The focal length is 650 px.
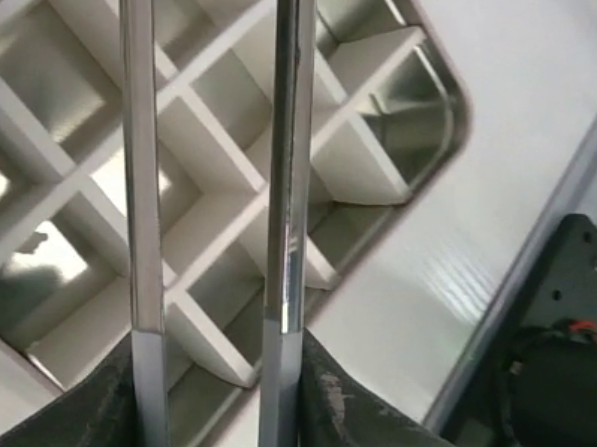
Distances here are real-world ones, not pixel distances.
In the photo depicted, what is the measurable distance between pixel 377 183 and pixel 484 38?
0.459ft

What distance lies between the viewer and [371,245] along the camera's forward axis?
0.236 metres

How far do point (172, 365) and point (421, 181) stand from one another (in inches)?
4.51

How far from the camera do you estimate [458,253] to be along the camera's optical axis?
0.339 metres

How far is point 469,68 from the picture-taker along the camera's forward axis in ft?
1.117

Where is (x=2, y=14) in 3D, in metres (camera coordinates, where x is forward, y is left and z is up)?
(0.167, 0.079, 0.056)

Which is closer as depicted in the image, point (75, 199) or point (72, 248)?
point (75, 199)

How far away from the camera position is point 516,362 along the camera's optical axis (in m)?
0.343

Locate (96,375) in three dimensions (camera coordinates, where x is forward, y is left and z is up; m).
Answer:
(0.106, 0.034, -0.026)

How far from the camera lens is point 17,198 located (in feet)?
0.694

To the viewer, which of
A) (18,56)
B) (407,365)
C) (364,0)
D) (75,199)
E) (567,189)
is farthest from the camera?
(567,189)

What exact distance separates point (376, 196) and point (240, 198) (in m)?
0.062

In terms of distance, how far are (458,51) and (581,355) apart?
0.161 metres

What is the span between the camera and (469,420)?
13.17 inches

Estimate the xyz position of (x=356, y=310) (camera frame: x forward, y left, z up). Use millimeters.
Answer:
(304, -26, -41)

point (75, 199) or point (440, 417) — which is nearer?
point (75, 199)

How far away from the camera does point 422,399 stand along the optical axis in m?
0.328

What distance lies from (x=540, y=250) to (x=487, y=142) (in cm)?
7.1

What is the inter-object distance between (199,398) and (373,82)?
12.5 centimetres

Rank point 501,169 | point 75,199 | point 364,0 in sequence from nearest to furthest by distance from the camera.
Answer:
point 75,199 → point 364,0 → point 501,169

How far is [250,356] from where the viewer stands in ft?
0.793

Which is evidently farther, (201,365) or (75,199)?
(201,365)

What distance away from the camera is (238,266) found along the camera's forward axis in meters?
0.262
